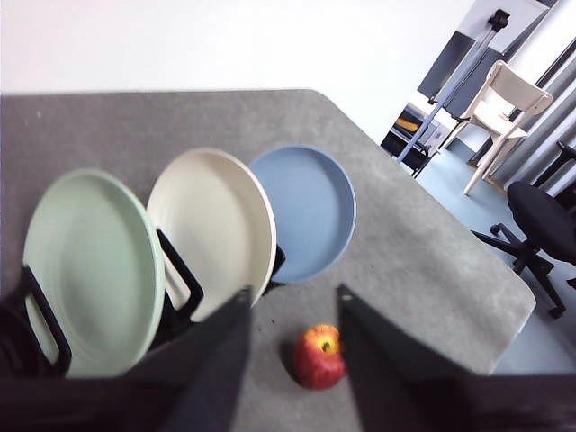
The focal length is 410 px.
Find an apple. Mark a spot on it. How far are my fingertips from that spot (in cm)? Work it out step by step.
Where the fingertips would meet: pixel (294, 299), depth ≈ 13.3 cm
Apple: pixel (319, 356), depth ≈ 48.8 cm
Forward = object depth - fingertip depth = 48.8 - 13.3 = 35.5 cm
Right of the fingertips ≈ 2.9 cm
Down from the fingertips ≈ 14.0 cm
Distance = √(forward² + right² + down²) = √(35.5² + 2.9² + 14.0²) = 38.3 cm
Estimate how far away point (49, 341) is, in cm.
41.5
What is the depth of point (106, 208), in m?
0.395
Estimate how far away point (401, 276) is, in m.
0.748
